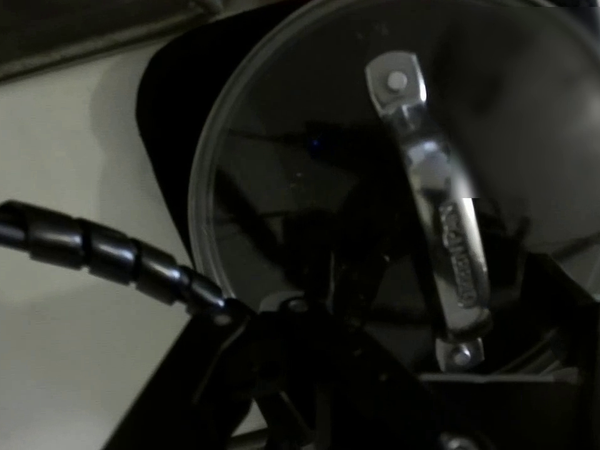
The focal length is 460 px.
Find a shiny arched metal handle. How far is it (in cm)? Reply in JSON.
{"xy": [442, 185], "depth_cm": 13.2}
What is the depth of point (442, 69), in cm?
16.2
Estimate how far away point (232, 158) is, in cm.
16.8
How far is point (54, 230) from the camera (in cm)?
10.0
